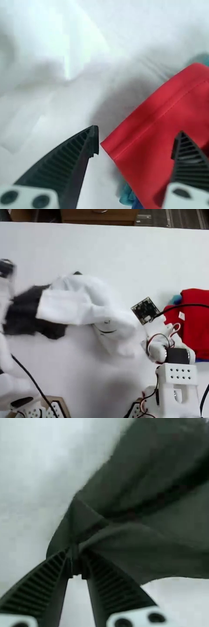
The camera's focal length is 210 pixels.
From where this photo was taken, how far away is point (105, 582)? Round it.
10 cm
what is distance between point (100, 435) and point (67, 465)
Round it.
3 cm
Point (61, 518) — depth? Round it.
17 cm
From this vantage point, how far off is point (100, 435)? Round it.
16 cm
